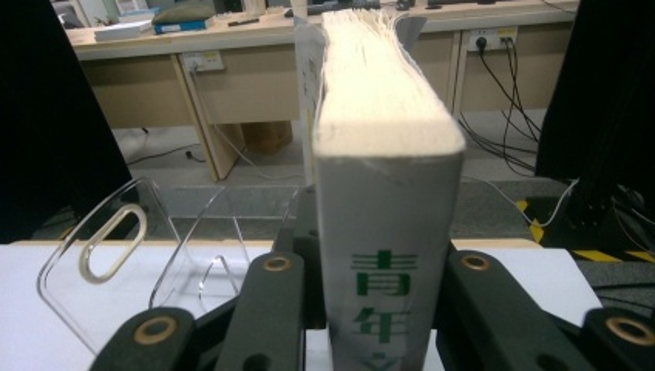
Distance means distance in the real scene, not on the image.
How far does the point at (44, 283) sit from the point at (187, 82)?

4.5 ft

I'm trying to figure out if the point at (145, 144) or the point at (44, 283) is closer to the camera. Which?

the point at (44, 283)

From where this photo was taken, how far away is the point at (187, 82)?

4.7 ft

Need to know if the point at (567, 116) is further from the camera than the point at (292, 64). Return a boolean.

false

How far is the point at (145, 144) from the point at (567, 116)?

7.4 ft

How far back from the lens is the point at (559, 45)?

4.1 ft

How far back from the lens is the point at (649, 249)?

3.8 ft

